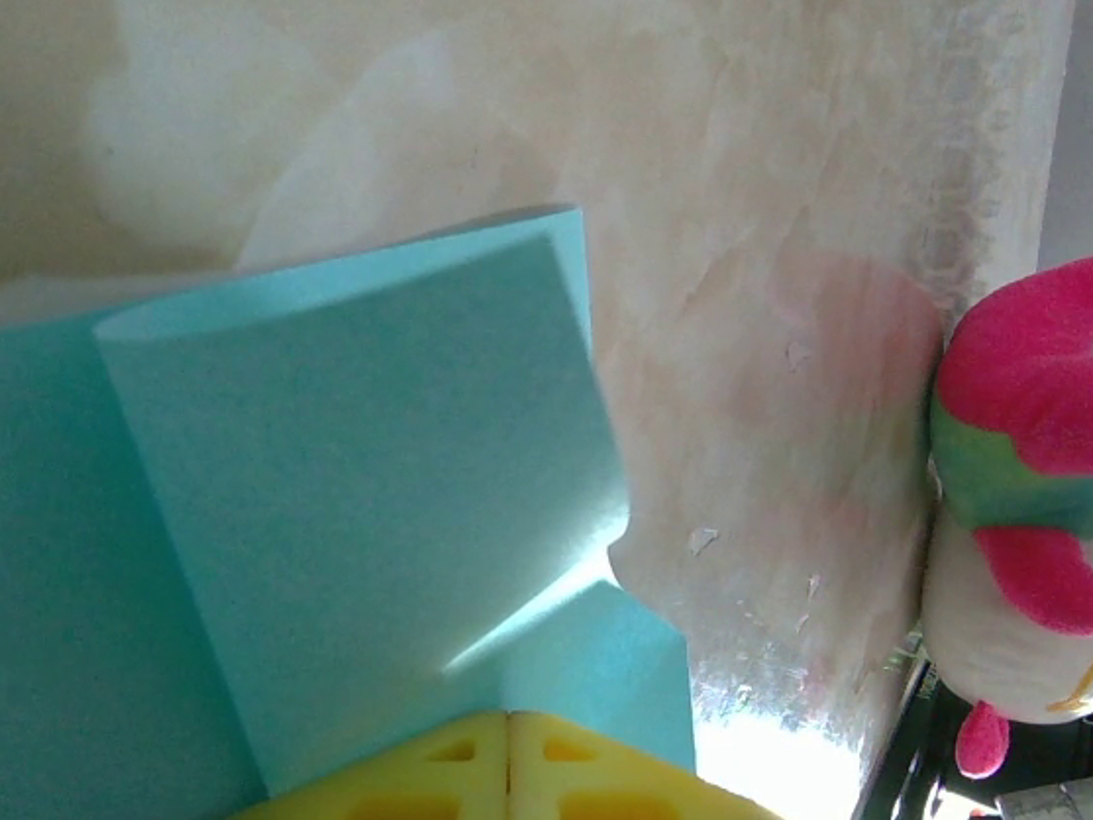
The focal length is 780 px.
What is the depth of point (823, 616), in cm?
22.0
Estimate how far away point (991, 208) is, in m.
0.329
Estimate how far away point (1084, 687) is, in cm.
29.0
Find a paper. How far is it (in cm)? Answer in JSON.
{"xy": [236, 532], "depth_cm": 6.4}
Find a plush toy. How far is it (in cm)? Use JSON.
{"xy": [1035, 414], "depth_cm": 24.1}
